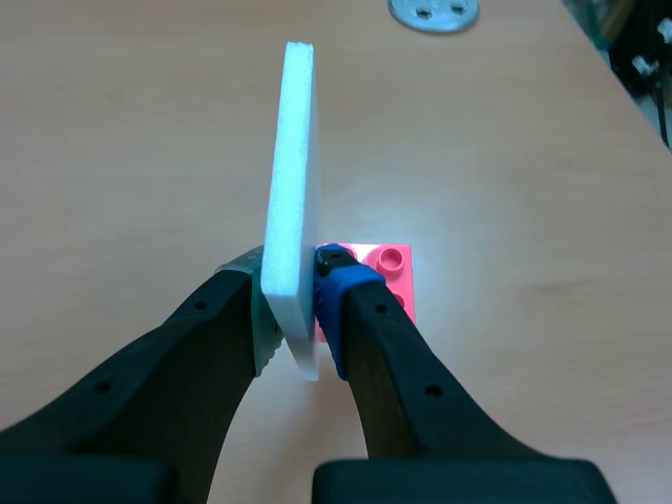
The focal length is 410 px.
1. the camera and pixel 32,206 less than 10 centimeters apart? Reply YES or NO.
NO
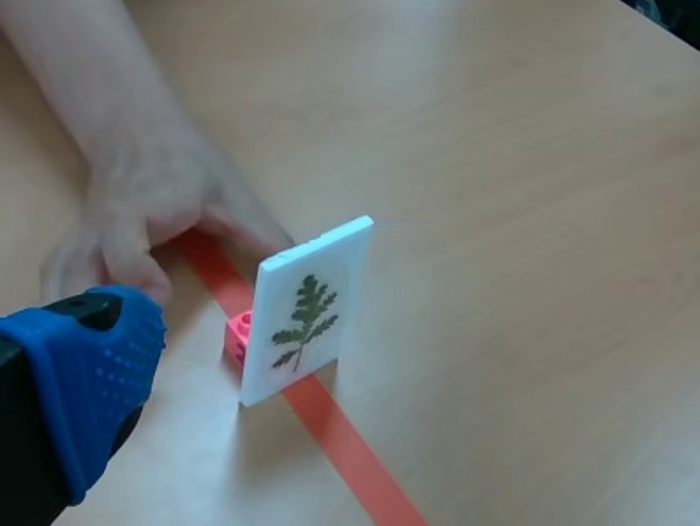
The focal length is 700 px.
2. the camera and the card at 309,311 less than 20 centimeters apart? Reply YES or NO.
NO
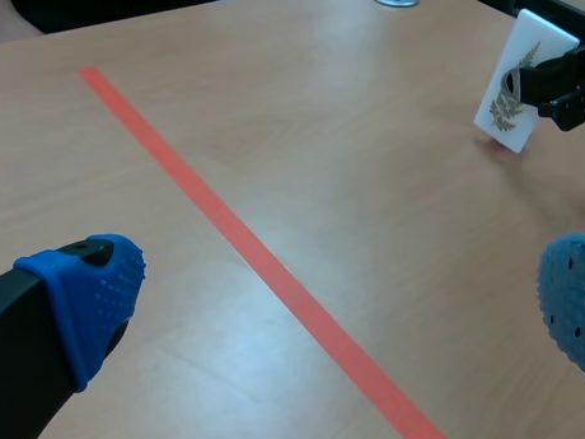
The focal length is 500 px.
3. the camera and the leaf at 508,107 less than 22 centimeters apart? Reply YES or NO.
NO
